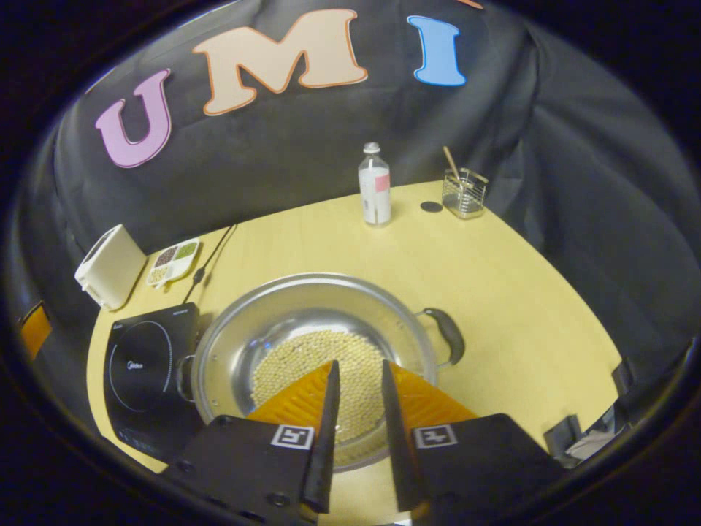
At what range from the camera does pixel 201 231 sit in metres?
0.58

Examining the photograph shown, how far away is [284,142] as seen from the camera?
0.47 meters

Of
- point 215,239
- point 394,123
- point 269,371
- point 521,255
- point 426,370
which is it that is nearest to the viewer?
point 426,370

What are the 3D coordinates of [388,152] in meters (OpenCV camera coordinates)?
(0.095, -0.329, 0.546)

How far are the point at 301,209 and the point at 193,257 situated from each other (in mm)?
318

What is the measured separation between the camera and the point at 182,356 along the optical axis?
248mm

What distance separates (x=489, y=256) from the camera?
1.291 ft

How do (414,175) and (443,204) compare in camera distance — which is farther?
(414,175)

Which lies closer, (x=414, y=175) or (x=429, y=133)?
(x=429, y=133)

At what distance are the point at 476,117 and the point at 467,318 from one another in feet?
2.01

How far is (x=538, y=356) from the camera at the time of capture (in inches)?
9.10

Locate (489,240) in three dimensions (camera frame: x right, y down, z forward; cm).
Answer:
(28.9, -5.5, 42.6)

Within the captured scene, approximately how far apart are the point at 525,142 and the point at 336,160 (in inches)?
25.44

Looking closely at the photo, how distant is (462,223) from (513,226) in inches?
17.61

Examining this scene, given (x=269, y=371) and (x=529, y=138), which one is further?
(x=529, y=138)

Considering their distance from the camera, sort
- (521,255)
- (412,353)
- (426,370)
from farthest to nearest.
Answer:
(521,255) > (412,353) > (426,370)

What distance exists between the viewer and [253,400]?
242mm

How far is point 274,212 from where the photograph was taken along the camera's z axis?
0.61 m

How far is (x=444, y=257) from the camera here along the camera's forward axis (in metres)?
0.41

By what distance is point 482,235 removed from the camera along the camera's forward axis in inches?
17.31

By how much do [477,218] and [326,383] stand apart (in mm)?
524

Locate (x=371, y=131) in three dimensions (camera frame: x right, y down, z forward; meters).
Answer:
(0.047, -0.368, 0.491)

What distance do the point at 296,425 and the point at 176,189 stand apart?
2.147 feet
